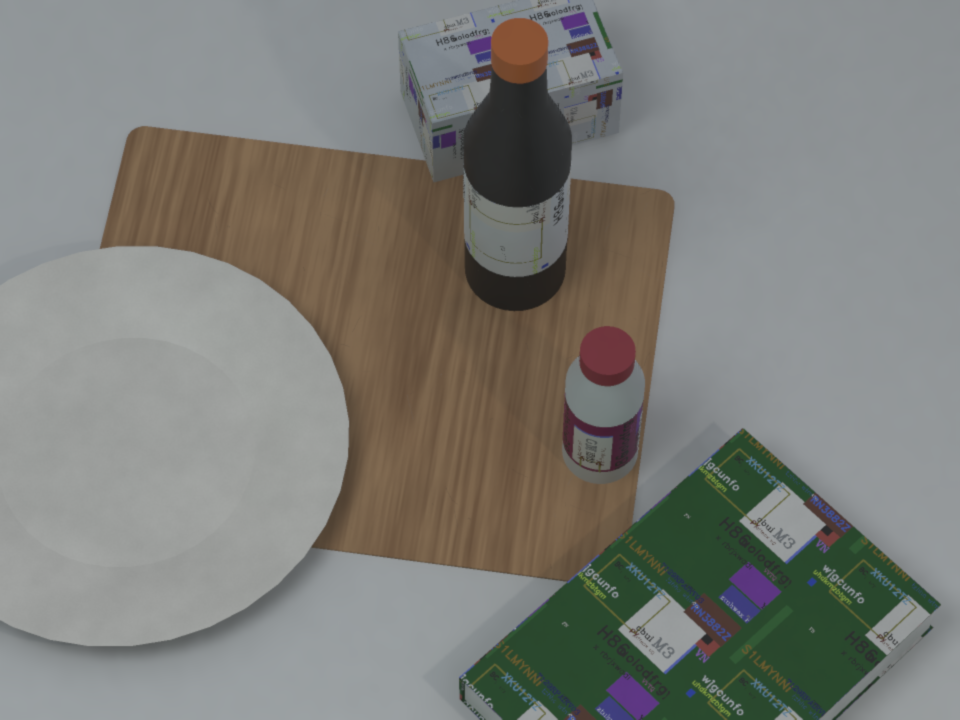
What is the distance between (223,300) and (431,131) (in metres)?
0.157

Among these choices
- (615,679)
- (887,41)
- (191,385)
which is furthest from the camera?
(887,41)

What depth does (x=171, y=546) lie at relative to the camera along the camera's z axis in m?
1.622

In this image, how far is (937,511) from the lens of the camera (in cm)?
163.9

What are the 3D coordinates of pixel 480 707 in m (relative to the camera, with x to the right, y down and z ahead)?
(0.000, 0.188, 1.570)

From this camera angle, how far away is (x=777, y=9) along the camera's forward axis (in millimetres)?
1808

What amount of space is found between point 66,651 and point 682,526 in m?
0.347

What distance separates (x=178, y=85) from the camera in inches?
70.09

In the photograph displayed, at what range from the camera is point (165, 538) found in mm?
1625

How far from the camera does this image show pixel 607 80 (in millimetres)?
1706

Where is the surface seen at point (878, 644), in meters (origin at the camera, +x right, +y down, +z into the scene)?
(0.215, 0.154, 1.565)

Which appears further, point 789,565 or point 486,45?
point 486,45

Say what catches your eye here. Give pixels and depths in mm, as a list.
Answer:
- plate [157,444]: 1654 mm

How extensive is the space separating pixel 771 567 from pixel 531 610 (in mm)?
136

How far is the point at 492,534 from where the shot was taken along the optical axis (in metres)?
1.630

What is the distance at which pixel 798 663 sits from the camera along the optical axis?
1560 millimetres

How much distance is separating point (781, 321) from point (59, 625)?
45.5cm

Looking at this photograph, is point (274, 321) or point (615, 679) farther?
point (274, 321)
